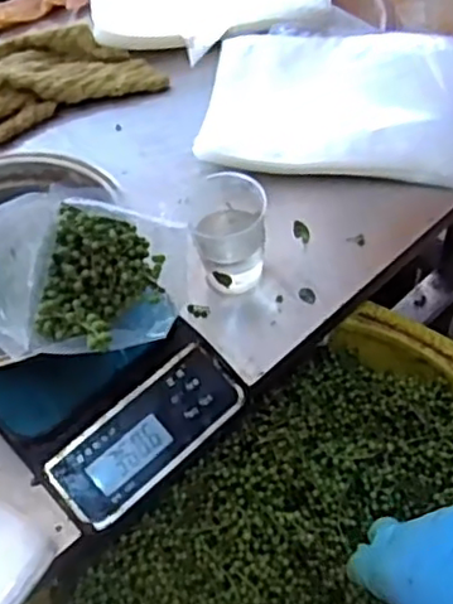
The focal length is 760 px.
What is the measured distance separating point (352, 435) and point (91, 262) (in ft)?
0.88

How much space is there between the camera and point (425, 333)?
635mm

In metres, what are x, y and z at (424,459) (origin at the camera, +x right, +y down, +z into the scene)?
(0.156, 0.124, 0.599)

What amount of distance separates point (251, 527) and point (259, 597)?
0.05 m

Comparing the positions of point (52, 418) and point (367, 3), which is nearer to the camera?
point (52, 418)

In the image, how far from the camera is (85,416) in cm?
54.1

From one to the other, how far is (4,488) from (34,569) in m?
0.07

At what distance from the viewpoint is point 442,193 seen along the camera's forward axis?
0.66 metres

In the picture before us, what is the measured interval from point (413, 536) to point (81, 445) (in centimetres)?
23.0

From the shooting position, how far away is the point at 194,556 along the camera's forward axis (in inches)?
21.34

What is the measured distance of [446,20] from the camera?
145.7 cm

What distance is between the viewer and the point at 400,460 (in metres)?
0.60

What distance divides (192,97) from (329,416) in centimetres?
36.5

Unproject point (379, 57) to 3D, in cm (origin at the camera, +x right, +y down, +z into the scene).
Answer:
(15.2, -24.4, 75.1)

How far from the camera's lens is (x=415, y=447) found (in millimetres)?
606

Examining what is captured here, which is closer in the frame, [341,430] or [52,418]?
[52,418]

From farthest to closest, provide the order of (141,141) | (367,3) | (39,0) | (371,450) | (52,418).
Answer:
(367,3), (39,0), (141,141), (371,450), (52,418)

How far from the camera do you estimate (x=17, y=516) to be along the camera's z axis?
21.15 inches

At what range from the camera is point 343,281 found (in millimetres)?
629

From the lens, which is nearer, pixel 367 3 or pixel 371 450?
pixel 371 450

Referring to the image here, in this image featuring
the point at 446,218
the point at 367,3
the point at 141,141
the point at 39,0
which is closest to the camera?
the point at 446,218

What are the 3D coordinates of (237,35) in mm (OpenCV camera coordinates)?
(12, -274, 777)

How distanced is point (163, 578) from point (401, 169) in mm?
391
